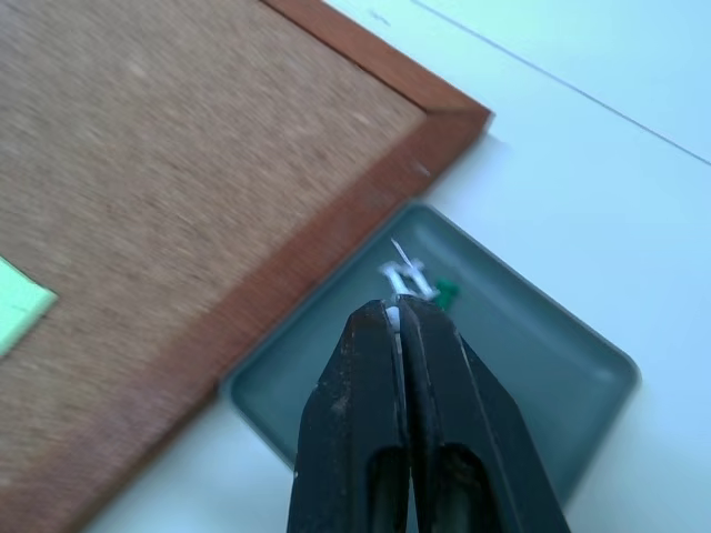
camera range to pixel x=514, y=334	14 centimetres
distance from camera to the white pin @ x=398, y=275	14 centimetres
pixel x=311, y=398 range from camera	7 centimetres
pixel x=413, y=173 z-depth	15 centimetres
